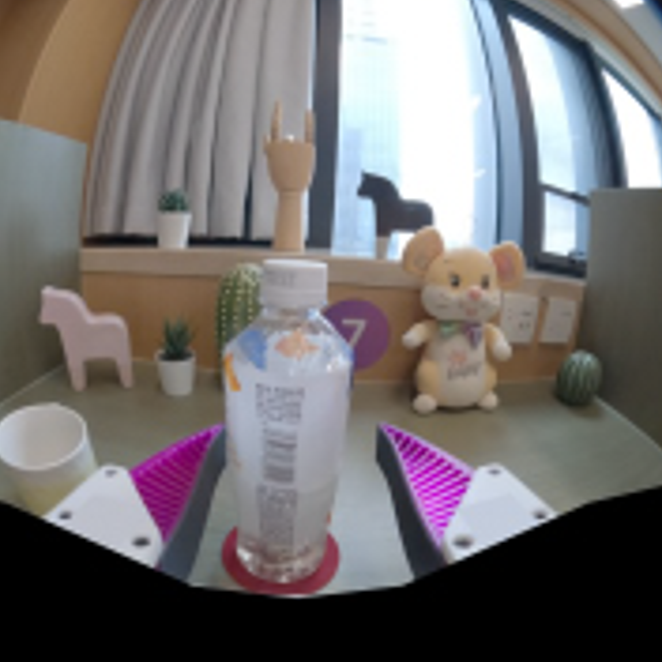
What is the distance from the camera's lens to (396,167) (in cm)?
102.8

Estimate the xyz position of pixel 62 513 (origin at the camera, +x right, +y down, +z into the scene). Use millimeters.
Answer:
(-76, 58, 58)

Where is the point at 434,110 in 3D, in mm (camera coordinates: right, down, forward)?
(412, -801, 980)

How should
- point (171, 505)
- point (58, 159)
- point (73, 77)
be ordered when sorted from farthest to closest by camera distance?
point (73, 77) → point (58, 159) → point (171, 505)

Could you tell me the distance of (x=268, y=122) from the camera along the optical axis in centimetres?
69.1

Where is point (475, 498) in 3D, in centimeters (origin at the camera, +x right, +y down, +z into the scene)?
(4.7, 5.3, 8.6)

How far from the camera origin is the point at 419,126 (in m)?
0.992

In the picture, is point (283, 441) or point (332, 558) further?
point (332, 558)

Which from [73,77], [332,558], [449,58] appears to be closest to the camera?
[332,558]

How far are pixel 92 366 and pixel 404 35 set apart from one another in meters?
1.476

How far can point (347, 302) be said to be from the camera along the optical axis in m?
0.506

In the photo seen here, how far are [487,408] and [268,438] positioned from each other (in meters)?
0.423

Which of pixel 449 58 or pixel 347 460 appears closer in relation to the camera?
pixel 347 460

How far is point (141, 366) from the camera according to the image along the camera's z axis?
501 mm

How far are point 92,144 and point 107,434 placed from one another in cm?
86.8

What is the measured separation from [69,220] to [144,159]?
0.294 m

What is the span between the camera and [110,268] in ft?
1.537

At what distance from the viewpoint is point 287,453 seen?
0.138 m

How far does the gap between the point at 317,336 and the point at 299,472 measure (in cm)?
6.4

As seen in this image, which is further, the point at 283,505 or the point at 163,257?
the point at 163,257

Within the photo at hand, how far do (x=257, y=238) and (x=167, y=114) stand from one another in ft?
1.383

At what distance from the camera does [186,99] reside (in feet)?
2.011

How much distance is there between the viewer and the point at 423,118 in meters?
0.985
